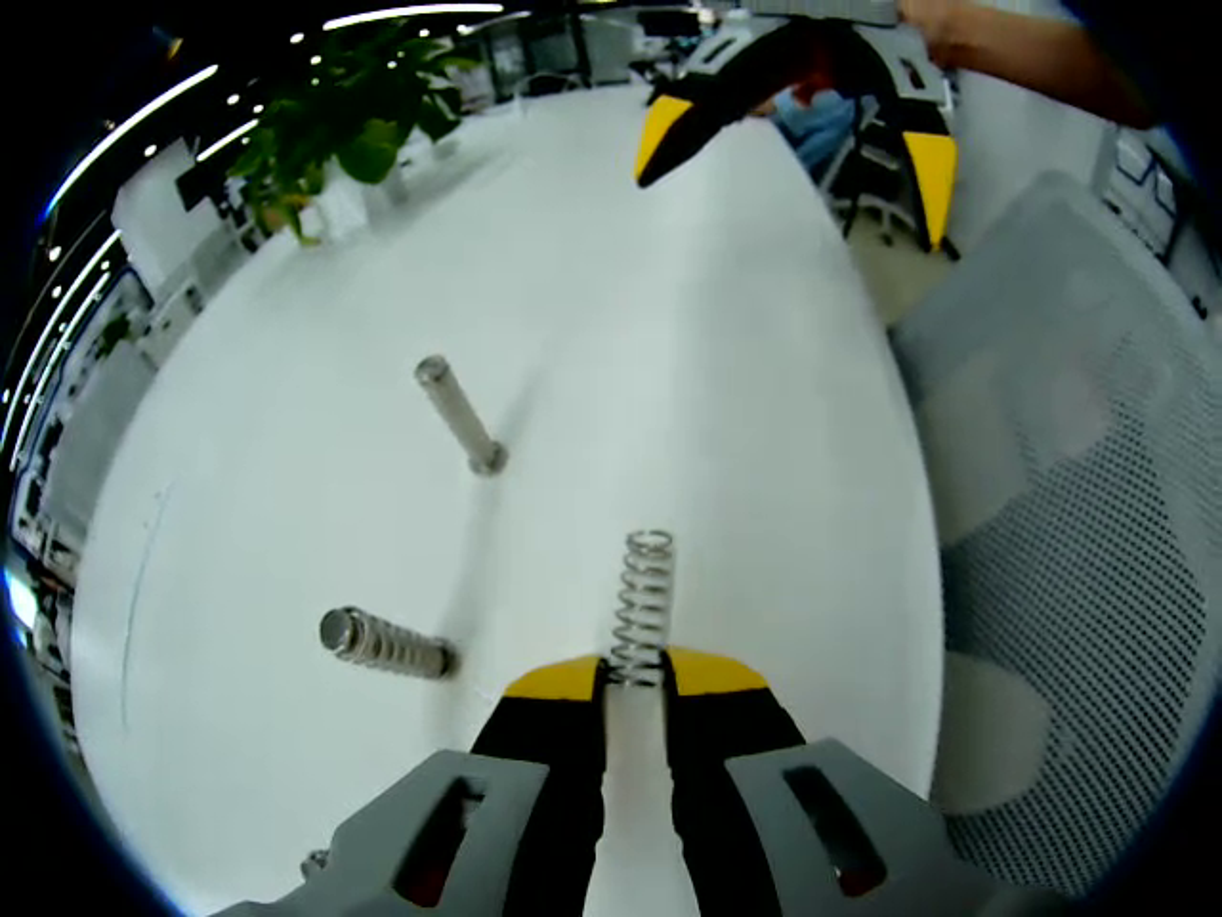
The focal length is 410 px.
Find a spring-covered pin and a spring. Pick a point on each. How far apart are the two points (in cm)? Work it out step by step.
Spring-covered pin: at (386, 644), depth: about 9.2 cm
Spring: at (646, 598), depth: about 13.2 cm
Offset across the image: about 7.5 cm
Depth offset = 13.2 - 9.2 = 4.0 cm
Straight-line distance = sqrt(offset across the image^2 + depth offset^2) = sqrt(7.5^2 + 4.0^2) = 8.5 cm
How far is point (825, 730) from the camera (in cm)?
10.1
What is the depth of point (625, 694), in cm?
11.6
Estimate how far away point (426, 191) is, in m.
0.423
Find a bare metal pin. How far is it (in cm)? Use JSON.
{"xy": [459, 415], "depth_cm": 13.7}
